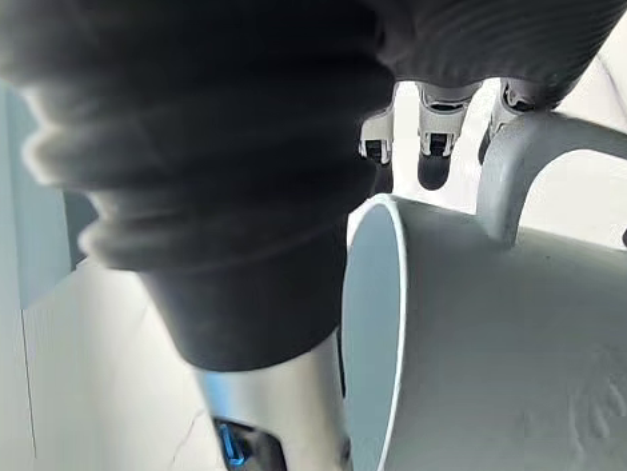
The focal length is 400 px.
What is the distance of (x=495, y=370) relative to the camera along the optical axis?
86 mm

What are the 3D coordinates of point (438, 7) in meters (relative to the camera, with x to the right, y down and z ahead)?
(0.021, -0.037, 0.067)

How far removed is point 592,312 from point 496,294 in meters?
0.03

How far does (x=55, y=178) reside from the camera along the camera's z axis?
0.188 ft

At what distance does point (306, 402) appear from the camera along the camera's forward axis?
0.07 m

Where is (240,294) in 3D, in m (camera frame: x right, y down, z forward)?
(-0.011, 0.009, 0.061)

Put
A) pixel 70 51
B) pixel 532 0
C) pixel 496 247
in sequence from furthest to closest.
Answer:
pixel 496 247 → pixel 532 0 → pixel 70 51

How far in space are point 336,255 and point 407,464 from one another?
0.06m

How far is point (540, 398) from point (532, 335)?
0.01m

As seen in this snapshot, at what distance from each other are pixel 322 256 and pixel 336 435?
37 millimetres

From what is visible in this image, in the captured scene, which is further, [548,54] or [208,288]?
[548,54]

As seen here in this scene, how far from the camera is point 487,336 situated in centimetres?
8.7

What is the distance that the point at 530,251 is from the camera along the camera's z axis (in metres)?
0.10

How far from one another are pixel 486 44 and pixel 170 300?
0.07m

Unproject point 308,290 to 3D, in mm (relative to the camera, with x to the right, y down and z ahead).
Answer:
(-1, 9, 64)

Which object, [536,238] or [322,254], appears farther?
[536,238]

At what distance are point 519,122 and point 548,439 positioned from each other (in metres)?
0.07

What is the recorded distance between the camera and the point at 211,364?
66 mm

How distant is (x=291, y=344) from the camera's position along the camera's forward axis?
0.07 m

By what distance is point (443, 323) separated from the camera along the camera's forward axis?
0.09m

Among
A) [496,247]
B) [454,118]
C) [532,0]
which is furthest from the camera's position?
[454,118]

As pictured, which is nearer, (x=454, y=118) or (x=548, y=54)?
(x=548, y=54)

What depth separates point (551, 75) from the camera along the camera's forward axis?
0.09 meters
